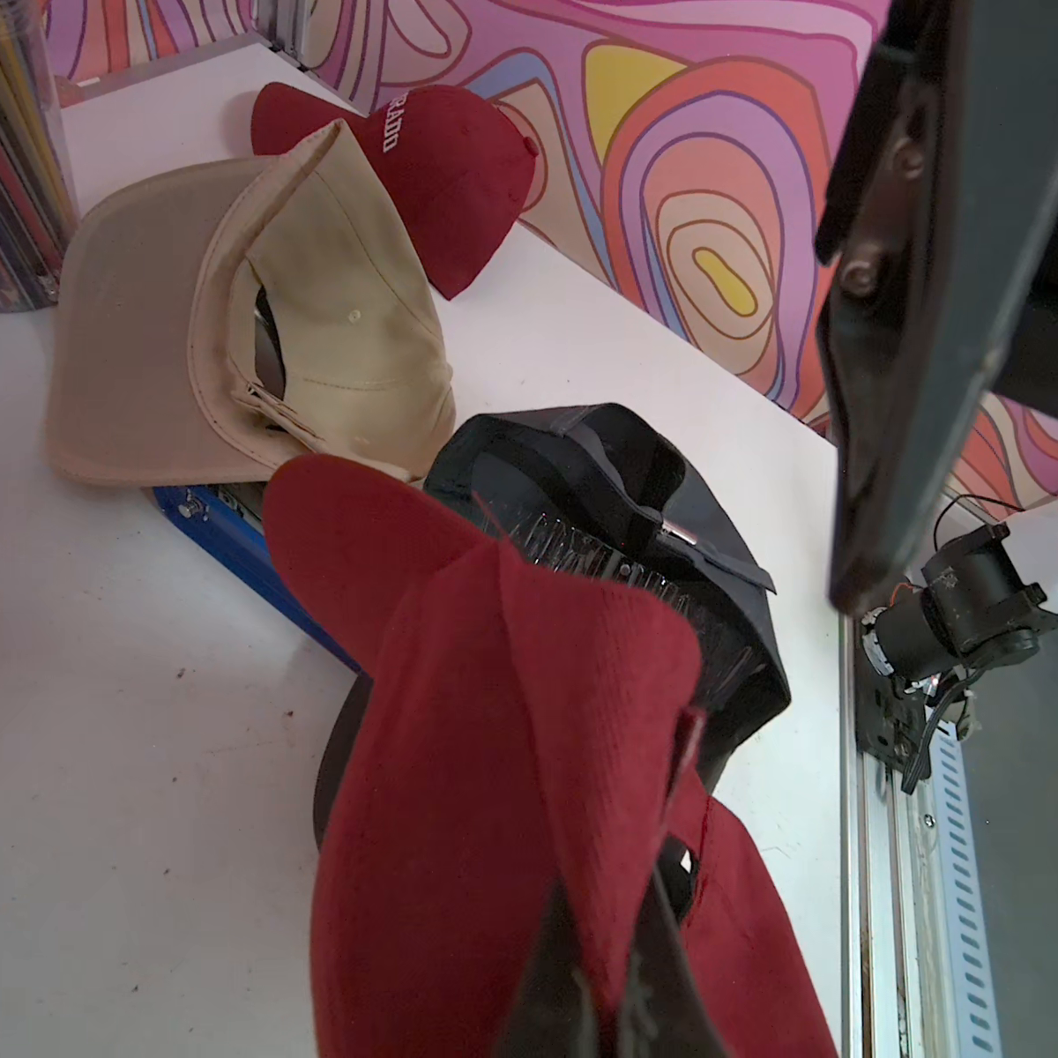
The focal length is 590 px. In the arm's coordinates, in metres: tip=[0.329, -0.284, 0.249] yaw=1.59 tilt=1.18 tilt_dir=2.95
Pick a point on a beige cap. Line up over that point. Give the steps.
Beige cap: pixel (164, 406)
Where the gripper would land: (599, 854)
Offset right in the image: about -0.153 m
Offset up in the image: about 0.214 m
Image right, in the arm's axes = (cos(yaw), sin(yaw)) = (cos(1.59), sin(1.59)) = (-0.019, 1.000)
Image up, in the arm's axes = (-sin(yaw), cos(yaw)) = (-1.000, -0.019)
Move = offset right * image right + offset up * image up = -0.153 * (-0.019, 1.000) + 0.214 * (-1.000, -0.019) = (-0.211, -0.157) m
Target = tip + move = (0.329, -0.284) + (-0.211, -0.157) = (0.118, -0.441) m
Distance to move = sqrt((-0.211)^2 + (-0.157)^2) = 0.263 m
Lined up already (within 0.02 m)? 0.263 >= 0.02, so no
